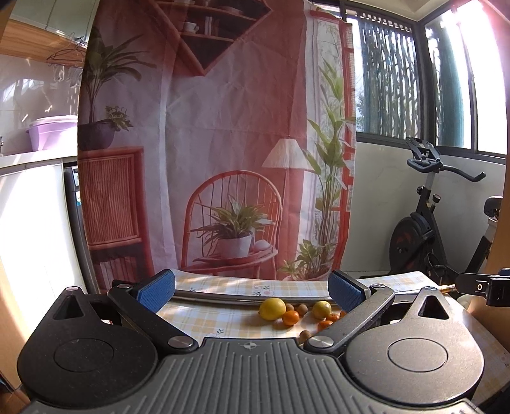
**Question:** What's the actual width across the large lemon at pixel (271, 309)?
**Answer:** 2.5 inches

